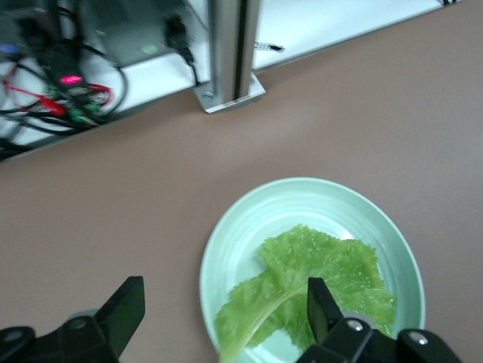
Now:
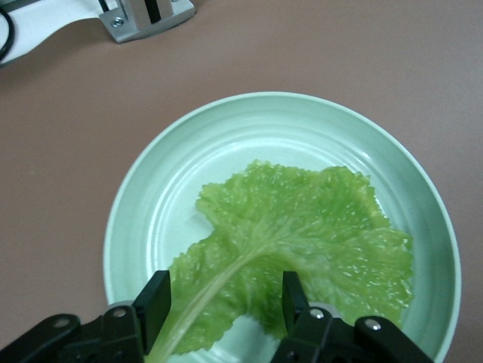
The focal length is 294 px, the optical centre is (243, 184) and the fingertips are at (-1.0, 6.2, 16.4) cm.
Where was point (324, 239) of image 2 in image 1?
[339, 289]
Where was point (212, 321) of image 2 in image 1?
[260, 330]
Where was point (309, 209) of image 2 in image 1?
[332, 267]
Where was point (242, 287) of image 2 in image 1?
[282, 312]
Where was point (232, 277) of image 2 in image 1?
[279, 306]
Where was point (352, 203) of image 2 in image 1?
[360, 265]
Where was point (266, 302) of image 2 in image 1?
[296, 323]
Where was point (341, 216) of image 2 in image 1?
[352, 273]
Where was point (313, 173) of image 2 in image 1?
[337, 240]
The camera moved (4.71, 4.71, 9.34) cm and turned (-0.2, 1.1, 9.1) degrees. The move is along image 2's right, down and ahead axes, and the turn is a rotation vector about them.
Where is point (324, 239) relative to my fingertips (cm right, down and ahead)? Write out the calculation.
In image 1: (339, 289)
Lens distortion: small
With the camera's turn undone = (339, 289) rotated by (0.2, -1.1, -9.1) degrees = (348, 271)
Disparity in y = 271 - 239 = 32 px
Pixels from centre = 271 - 184 = 87 px
Depth = (focal length * move down - pixels from centre * move ahead) / disparity = (294 * 4.71 - 87 * 9.34) / 32 = (1384.74 - 812.58) / 32 = 572.16 / 32 = 17.9 cm
Right of the camera = (x - centre x) * depth / focal length = (324 - 243) * 17.9 / 294 = 4.9 cm
Down from the camera = (y - centre y) * depth / focal length = (239 - 184) * 17.9 / 294 = 3.3 cm
Offset = (right, down, depth) - fingertips = (4.9, 3.3, 17.9) - (-1.0, 6.2, 16.4) = (5.9, -2.9, 1.5) cm
Between the fingers? no
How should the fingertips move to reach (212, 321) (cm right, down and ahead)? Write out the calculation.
In image 1: (260, 330)
Lens distortion: small
With the camera's turn undone = (260, 330) rotated by (0.2, -1.1, -9.1) degrees = (277, 324)
Disparity in x = 277 - 212 = 65 px
Pixels from centre = 277 - 243 = 34 px
Depth = (focal length * move right - pixels from centre * move ahead) / disparity = (294 * 4.71 - 34 * 9.34) / 65 = (1384.74 - 317.56) / 65 = 1067.18 / 65 = 16.4 cm
Right of the camera = (x - centre x) * depth / focal length = (212 - 243) * 16.4 / 294 = -1.7 cm
Down from the camera = (y - centre y) * depth / focal length = (321 - 184) * 16.4 / 294 = 7.6 cm
Offset = (right, down, depth) - fingertips = (-1.7, 7.6, 16.4) - (-1.0, 6.2, 16.4) = (-0.7, 1.4, 0.0) cm
Between the fingers? maybe
